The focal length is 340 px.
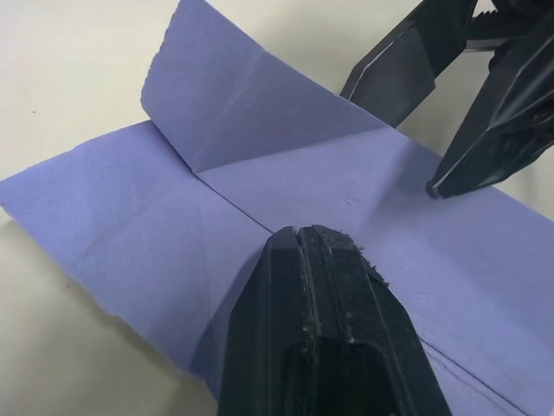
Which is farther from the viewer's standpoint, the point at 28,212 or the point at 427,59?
the point at 427,59

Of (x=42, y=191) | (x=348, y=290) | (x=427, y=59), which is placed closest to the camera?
(x=348, y=290)

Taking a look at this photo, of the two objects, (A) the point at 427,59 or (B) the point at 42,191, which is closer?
(B) the point at 42,191

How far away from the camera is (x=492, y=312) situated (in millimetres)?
92

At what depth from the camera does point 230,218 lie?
10.6 centimetres

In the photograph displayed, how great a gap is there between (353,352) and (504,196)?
0.247ft

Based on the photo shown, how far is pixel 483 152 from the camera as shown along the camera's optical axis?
0.089m

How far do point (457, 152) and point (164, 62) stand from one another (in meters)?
0.088

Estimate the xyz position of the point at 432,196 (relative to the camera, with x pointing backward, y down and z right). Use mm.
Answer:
(-101, -3, 46)

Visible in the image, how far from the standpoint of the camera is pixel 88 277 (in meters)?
0.081

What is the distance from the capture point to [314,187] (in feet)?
0.348

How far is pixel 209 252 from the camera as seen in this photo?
9.6 centimetres

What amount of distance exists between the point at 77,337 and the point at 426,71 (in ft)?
0.459

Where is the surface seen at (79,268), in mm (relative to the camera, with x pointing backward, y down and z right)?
(-82, 15, -48)

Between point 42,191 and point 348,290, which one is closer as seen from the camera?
point 348,290

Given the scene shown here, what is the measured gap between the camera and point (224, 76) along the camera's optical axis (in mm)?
103

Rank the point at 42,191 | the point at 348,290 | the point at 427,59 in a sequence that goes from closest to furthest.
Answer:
the point at 348,290 → the point at 42,191 → the point at 427,59

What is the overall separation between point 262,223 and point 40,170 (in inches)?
2.48

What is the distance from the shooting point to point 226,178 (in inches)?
4.40

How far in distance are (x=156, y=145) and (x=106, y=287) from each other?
0.171 feet

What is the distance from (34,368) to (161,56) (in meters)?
0.091

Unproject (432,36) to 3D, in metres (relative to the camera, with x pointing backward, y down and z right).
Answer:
(-0.118, -0.060, 0.054)

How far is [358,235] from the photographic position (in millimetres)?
101
